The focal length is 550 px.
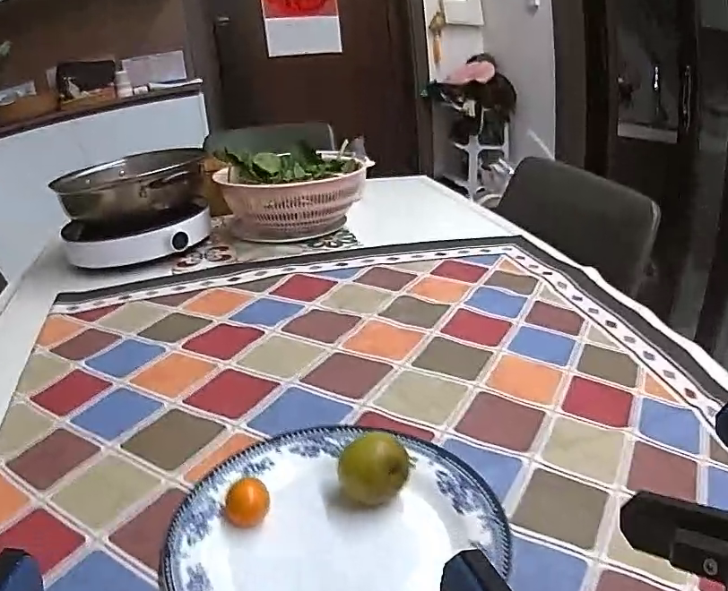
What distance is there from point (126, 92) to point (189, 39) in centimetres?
33.5

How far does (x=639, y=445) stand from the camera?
1.379ft

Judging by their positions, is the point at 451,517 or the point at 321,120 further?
the point at 321,120

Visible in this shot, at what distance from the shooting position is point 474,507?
0.343 metres

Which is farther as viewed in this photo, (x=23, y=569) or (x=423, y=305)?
(x=423, y=305)

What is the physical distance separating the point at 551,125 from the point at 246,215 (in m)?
1.570

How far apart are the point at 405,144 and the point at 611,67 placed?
108.6 centimetres

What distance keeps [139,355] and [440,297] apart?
35.9 cm

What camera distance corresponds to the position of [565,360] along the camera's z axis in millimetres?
544

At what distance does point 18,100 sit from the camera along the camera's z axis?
1.716 metres

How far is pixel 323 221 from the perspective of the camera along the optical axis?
85.1 cm

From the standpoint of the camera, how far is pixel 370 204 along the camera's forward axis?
108.7 centimetres

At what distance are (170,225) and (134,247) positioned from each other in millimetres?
63

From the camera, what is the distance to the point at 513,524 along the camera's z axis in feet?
1.130

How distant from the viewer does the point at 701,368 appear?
0.539 m

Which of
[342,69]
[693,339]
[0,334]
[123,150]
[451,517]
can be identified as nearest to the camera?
[451,517]

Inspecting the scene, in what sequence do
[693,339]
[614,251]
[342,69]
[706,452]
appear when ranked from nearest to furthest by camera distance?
[706,452]
[614,251]
[693,339]
[342,69]

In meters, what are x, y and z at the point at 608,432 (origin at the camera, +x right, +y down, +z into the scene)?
(0.217, 0.106, 0.438)

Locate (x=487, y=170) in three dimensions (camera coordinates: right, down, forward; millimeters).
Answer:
(529, -534, 2258)

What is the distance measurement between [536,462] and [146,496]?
300mm

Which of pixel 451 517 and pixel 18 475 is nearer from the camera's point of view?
pixel 451 517

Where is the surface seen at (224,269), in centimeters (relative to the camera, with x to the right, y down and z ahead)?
(-19.7, -4.0, 77.2)

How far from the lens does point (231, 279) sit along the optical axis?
2.428 ft
